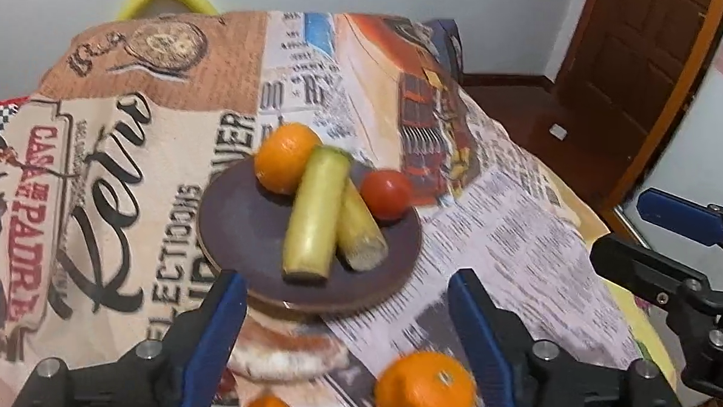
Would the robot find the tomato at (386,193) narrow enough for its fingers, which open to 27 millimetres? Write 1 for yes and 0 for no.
0
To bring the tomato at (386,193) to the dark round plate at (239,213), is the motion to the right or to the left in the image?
left
